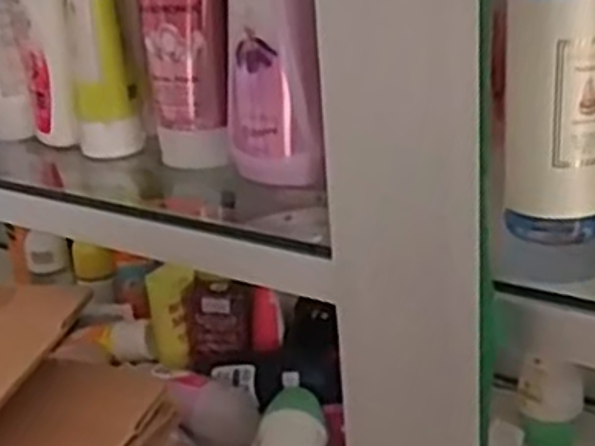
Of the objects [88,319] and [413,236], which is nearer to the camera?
[413,236]

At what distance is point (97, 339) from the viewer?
76.1cm

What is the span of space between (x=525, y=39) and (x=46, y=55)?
300 mm

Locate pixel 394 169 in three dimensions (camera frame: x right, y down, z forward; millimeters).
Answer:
(36, -20, 361)

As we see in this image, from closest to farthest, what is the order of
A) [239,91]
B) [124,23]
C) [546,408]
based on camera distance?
[239,91]
[124,23]
[546,408]

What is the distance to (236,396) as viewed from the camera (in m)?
0.686

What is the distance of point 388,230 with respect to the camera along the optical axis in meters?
0.369

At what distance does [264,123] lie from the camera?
1.579 ft

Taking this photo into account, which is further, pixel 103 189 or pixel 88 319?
pixel 88 319

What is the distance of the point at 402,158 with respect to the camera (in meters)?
0.361

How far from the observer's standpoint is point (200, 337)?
2.374 feet

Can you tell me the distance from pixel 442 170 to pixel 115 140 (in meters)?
0.246

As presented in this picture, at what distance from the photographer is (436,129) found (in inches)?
14.21

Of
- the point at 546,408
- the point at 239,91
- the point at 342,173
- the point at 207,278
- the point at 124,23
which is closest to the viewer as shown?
the point at 342,173

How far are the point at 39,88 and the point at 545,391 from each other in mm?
389

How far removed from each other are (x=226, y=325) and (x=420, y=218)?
36.7 centimetres

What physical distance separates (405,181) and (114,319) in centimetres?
47.2

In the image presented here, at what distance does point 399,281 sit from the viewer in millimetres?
380

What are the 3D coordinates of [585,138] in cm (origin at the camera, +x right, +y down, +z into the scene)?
(10.9, -3.2, 37.6)

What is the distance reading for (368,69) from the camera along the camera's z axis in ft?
1.125

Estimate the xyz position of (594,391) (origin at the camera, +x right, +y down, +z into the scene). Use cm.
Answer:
(20.3, 11.6, 67.3)

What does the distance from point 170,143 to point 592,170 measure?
0.240 meters

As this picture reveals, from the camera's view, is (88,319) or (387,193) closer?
(387,193)
